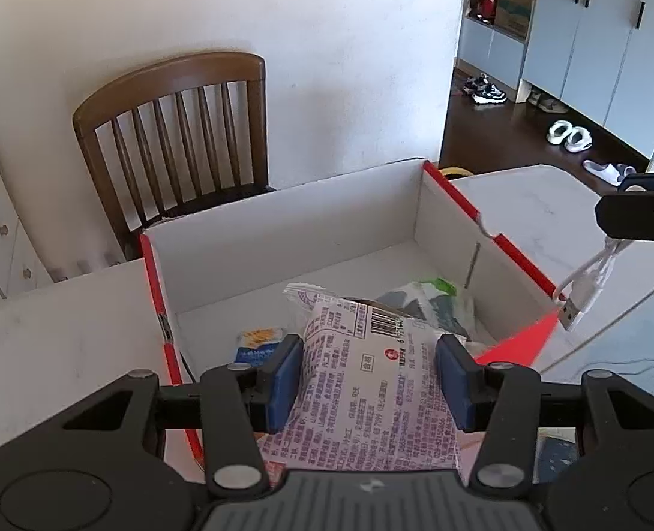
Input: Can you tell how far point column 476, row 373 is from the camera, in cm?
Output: about 11.1 centimetres
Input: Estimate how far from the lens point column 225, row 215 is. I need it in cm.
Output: about 38.4 centimetres
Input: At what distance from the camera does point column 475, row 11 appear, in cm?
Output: about 249.6 centimetres
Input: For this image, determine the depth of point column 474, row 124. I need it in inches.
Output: about 90.0 inches
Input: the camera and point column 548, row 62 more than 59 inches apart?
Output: yep
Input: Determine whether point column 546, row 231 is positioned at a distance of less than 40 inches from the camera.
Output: yep
